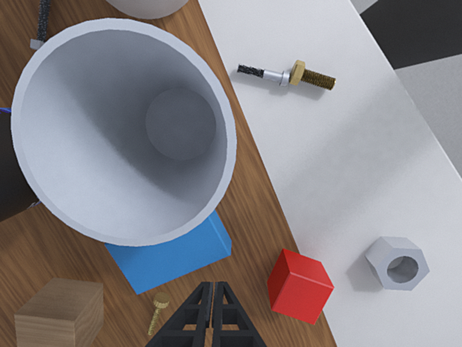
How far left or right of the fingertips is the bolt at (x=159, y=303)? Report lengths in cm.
Left 4.6 cm

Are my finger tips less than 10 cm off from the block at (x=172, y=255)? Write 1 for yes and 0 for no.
1

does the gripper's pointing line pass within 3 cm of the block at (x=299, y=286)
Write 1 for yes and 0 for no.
0

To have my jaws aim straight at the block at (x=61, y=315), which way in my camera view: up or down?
Down

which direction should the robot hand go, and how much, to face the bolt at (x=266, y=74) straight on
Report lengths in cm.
Right 2.8 cm, up 9.7 cm

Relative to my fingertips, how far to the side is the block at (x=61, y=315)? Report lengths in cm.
Left 10.4 cm

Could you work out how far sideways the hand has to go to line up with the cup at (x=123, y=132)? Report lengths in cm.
Left 5.3 cm

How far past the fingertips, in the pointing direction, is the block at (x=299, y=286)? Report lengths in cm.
4.1 cm

